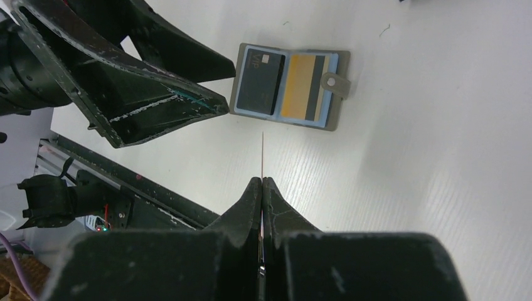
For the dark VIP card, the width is 5.4 cm.
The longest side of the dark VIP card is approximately 8.5 cm.
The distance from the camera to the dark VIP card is 38.1 cm.
